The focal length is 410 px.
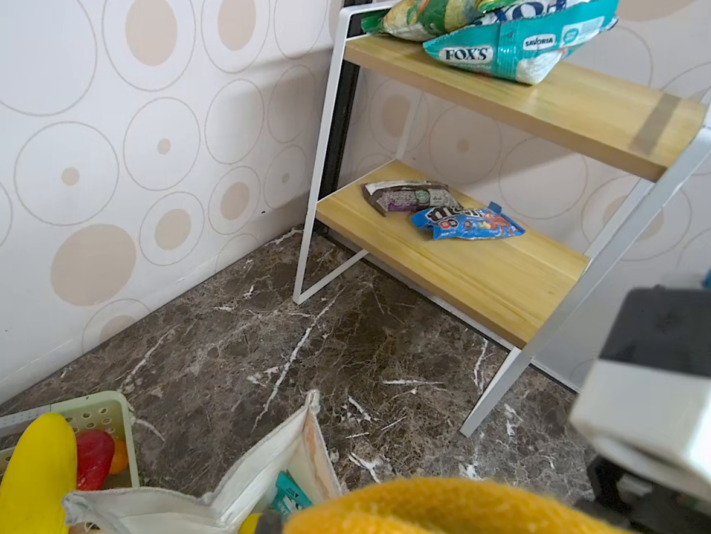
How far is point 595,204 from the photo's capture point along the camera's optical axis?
56.7cm

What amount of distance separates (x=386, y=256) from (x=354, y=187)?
0.433 ft

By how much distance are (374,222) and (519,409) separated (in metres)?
0.302

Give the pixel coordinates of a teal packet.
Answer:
(290, 492)

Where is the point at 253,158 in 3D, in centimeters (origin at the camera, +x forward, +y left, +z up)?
(60.4, 15.6, 14.9)

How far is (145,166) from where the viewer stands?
0.455m

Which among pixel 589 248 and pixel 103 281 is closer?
pixel 103 281

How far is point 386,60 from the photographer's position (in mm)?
385

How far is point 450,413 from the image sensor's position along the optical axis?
1.740 feet

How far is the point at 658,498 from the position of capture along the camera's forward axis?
0.535 feet

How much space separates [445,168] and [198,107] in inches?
14.46

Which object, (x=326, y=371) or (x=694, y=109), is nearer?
(x=694, y=109)

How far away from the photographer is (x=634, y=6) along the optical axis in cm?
47.7

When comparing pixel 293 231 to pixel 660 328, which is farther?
pixel 293 231

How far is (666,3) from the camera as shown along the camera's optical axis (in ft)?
1.520

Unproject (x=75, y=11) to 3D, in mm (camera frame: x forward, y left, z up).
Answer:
(331, 240, 203)

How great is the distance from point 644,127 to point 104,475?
0.531 m

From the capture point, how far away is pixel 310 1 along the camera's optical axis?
55.7 centimetres
